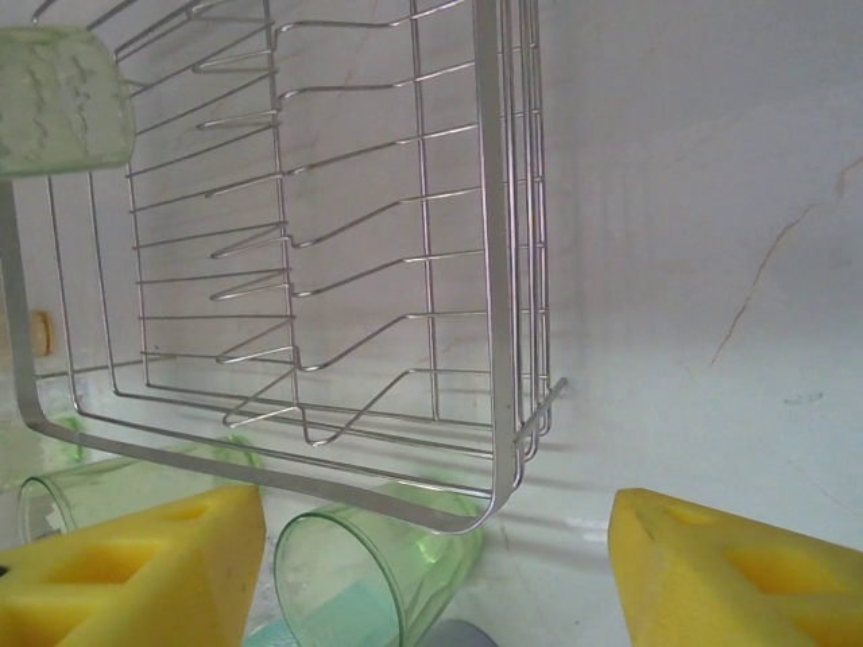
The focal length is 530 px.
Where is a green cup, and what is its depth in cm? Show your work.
Pixel: (364, 578)
Endpoints: (275, 575), (467, 575)
Size in the image = 467 - 275 = 192 px
True size ≈ 9.9 cm
Distance = focal length * true size / size in the image = 530 * 9.9 / 192 = 27.3 cm
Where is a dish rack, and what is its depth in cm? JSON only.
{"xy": [306, 275], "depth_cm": 36.3}
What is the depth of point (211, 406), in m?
0.439
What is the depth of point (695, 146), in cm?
22.4
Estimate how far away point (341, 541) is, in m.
0.253
